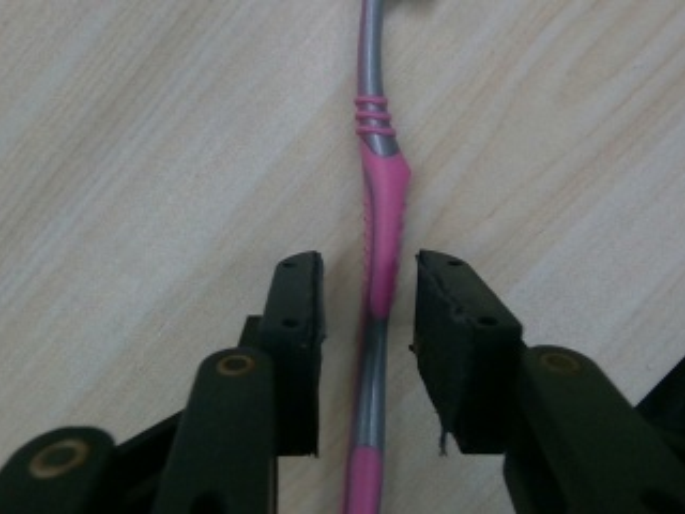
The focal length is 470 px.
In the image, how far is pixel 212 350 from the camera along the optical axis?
12.6cm

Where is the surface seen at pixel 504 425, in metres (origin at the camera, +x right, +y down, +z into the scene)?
(0.026, 0.028, 0.077)

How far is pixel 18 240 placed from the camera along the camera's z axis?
0.12 m

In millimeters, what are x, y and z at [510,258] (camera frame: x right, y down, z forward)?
(43, 0, 121)

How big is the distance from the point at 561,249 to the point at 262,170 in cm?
8.0

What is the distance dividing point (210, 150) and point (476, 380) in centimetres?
8.7

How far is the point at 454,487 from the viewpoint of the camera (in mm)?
126

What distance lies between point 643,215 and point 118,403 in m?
0.15

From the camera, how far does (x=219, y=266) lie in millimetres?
124

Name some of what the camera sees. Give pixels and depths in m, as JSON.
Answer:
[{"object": "pink toothbrush", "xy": [384, 230], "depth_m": 0.114}]

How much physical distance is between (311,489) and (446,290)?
0.08 metres

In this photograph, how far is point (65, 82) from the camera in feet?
0.40

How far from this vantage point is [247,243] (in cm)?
12.3

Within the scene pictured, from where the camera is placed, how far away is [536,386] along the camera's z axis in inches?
2.54

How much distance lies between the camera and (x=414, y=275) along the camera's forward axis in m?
0.12
